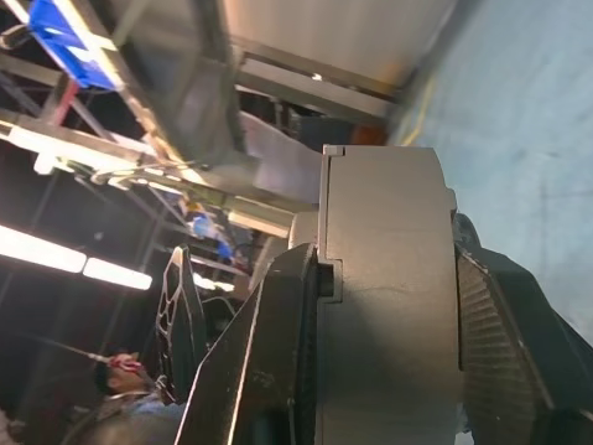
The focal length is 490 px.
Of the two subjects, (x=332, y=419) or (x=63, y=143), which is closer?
(x=332, y=419)

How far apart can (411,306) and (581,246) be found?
0.163 m

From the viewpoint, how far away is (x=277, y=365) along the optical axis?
66mm

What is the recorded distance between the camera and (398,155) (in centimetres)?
10.7

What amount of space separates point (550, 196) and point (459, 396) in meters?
0.201

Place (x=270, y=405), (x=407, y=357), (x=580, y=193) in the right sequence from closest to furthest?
(x=270, y=405) < (x=407, y=357) < (x=580, y=193)

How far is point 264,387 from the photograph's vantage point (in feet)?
0.207

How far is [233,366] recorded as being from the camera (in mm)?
68

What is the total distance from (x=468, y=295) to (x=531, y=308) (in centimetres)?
1.3

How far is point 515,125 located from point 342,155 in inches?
10.66

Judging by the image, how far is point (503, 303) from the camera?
7.0 centimetres

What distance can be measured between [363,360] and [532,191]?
227 mm

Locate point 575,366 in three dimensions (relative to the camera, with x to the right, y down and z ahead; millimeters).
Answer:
(36, 19, 61)

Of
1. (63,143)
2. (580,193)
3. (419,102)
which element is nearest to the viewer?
(580,193)

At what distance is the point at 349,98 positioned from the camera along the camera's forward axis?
1.179 m

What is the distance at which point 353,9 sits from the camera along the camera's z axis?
906 millimetres

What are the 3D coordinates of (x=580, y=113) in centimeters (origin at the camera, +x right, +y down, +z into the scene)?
(14.8, -5.7, 24.3)

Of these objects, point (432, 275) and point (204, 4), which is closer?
point (432, 275)

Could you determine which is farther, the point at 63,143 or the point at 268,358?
the point at 63,143

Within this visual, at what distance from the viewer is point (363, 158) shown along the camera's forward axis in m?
0.107

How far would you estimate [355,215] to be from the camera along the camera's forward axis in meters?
0.096

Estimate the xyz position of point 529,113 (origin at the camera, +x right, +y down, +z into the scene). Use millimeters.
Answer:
(155, -72, 313)

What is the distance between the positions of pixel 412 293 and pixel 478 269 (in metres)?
0.013
